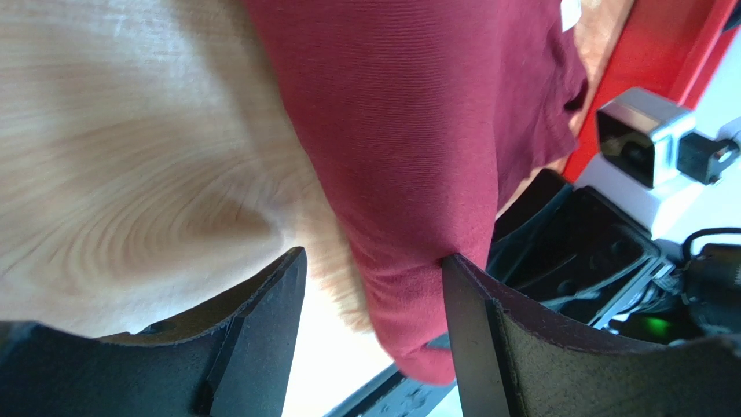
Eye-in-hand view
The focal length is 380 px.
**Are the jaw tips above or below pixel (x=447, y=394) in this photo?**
above

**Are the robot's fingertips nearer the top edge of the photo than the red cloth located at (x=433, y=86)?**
no

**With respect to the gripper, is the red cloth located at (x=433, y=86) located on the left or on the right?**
right

